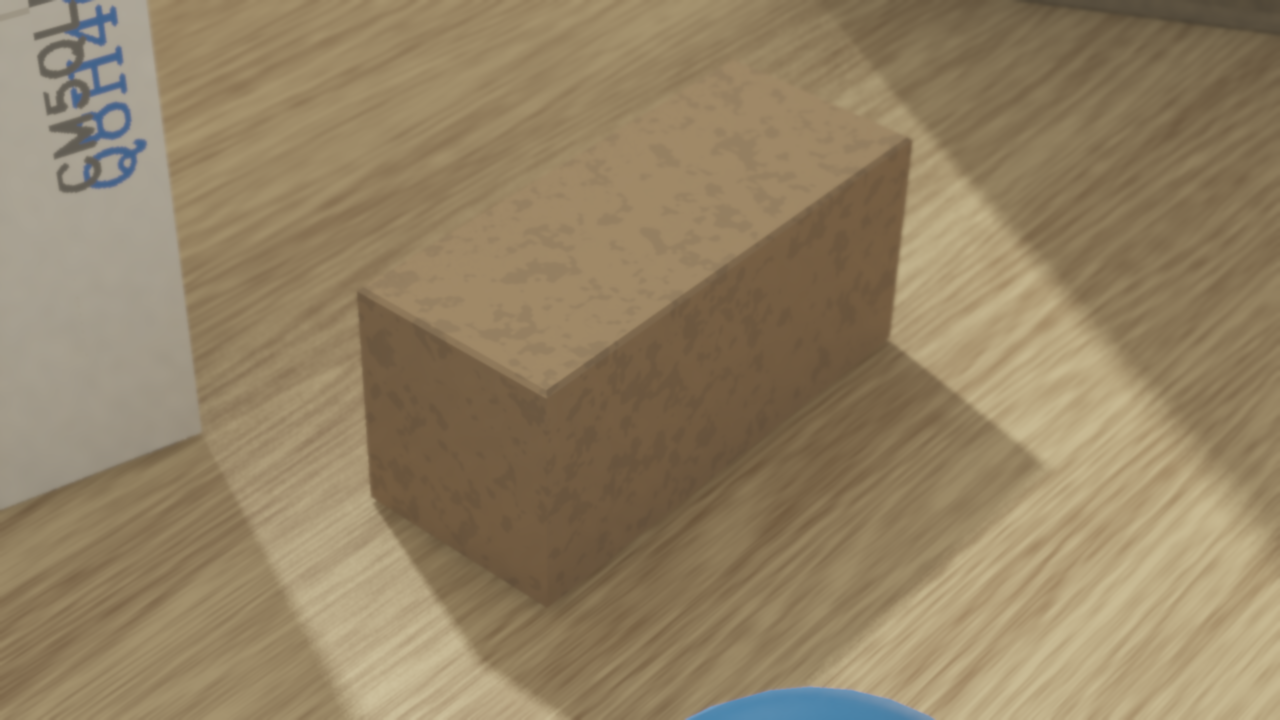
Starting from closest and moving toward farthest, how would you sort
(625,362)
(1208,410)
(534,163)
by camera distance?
(625,362)
(1208,410)
(534,163)

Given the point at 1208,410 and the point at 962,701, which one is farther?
the point at 1208,410

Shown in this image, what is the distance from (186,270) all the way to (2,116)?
3.99 inches

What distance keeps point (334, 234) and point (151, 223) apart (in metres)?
0.09

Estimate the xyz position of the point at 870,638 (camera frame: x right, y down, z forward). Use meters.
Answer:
(0.038, 0.046, 0.372)

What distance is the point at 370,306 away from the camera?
0.37 meters

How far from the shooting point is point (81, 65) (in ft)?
1.16

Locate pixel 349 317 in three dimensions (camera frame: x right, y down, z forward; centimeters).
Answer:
(-5.7, -0.8, 43.7)

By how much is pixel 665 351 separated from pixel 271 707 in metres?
0.09

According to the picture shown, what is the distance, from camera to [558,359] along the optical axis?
1.158ft

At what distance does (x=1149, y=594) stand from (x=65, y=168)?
0.19 m

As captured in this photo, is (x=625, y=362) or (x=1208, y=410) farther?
(x=1208, y=410)

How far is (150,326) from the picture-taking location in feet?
1.27

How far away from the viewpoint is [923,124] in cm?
49.7

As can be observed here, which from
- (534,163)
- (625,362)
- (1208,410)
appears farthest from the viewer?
(534,163)

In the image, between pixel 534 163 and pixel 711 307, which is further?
pixel 534 163

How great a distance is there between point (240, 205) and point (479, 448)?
0.410ft

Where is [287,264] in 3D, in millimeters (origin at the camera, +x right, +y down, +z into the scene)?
(-71, -19, 450)

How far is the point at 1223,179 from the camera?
1.583 feet

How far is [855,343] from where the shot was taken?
1.391 feet

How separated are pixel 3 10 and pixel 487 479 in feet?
0.35

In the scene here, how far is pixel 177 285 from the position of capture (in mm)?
387

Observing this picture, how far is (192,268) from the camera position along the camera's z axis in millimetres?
449
